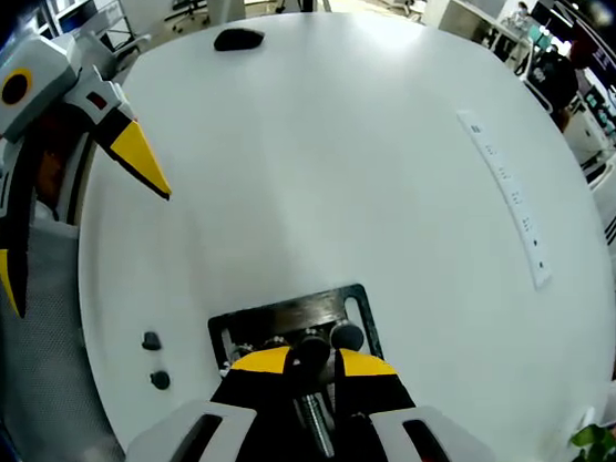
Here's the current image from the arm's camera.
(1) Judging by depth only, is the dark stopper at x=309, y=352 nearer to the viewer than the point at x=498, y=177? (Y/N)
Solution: Y
